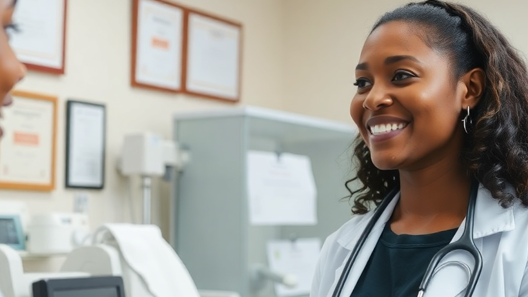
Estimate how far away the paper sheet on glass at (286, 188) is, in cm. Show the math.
Edges: (282, 153), (282, 225)
True size ≈ 29.7 cm
Size in the image = 225 - 153 = 72 px
Focal length ≈ 850 px
Depth = focal length × true size / size in the image = 850 × 29.7 / 72 = 350.6 cm
